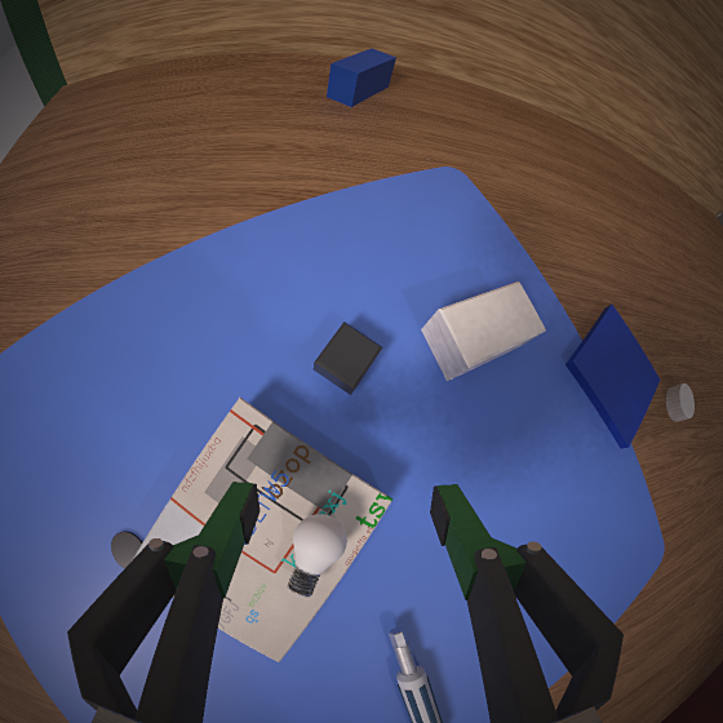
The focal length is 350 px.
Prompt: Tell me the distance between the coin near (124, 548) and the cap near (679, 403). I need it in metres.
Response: 0.433 m

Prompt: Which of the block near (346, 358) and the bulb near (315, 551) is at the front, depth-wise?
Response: the bulb

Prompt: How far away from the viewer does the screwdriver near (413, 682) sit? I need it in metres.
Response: 0.129 m

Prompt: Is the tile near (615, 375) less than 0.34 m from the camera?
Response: yes

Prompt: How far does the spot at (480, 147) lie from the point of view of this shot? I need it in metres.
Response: 0.282 m

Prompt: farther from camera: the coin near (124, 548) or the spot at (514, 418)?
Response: the spot at (514, 418)

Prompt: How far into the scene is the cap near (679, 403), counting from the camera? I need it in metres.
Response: 0.218 m

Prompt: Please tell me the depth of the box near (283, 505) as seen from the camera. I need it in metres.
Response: 0.145 m

